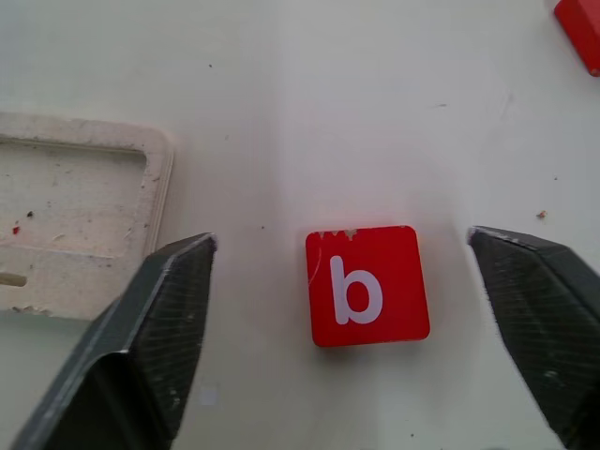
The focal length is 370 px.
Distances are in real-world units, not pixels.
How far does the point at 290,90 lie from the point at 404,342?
0.088 meters

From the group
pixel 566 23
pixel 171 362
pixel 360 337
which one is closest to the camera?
pixel 171 362

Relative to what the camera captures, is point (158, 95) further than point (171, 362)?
Yes

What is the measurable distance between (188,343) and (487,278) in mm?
70

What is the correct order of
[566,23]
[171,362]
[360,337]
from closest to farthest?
[171,362]
[360,337]
[566,23]

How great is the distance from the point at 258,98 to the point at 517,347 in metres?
0.102

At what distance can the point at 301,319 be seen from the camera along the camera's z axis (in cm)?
10.5

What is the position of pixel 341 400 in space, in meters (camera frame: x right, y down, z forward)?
(0.013, 0.048, 0.100)

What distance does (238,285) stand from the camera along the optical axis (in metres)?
0.107

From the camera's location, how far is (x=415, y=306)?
0.325ft

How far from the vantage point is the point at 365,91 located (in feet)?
0.410

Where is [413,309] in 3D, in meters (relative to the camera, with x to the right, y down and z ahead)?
(0.032, 0.023, 0.099)

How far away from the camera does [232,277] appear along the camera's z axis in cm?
10.8

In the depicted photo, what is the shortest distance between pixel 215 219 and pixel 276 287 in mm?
28

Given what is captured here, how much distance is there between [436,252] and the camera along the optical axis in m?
0.110

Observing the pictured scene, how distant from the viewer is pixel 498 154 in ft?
0.391

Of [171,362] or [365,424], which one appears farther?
[365,424]

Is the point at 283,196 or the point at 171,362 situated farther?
the point at 283,196

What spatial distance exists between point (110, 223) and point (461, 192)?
10.7 cm

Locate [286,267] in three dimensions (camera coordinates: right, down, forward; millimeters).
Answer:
(-2, 13, 109)

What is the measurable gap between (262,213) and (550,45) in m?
0.119

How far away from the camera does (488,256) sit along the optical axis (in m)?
0.089

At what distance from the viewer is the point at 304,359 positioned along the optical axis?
0.102 meters
